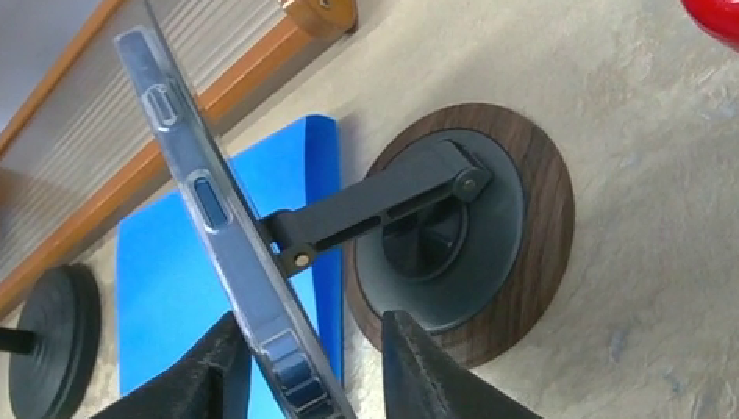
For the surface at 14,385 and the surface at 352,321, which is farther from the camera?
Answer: surface at 14,385
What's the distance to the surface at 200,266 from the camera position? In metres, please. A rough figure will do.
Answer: 0.32
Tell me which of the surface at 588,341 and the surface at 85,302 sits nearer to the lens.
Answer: surface at 588,341
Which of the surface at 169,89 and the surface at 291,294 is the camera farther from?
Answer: surface at 169,89
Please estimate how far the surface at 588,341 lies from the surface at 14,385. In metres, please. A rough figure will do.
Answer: 0.40
